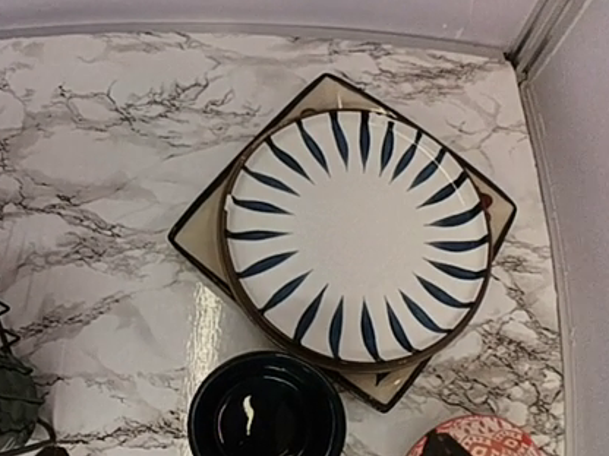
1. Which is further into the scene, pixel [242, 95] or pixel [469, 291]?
Pixel [242, 95].
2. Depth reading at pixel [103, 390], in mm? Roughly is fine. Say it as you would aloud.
Three hundred forty-one millimetres.
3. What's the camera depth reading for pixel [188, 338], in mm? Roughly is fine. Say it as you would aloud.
Three hundred sixty-four millimetres.
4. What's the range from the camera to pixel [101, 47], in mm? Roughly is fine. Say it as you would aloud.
Four hundred fifty-nine millimetres.
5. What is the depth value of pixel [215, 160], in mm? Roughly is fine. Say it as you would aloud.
Four hundred twenty-one millimetres.
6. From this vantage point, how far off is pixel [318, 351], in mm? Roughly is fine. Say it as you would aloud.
Three hundred thirty-five millimetres.
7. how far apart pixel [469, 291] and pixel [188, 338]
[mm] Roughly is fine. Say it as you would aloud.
Two hundred twelve millimetres.
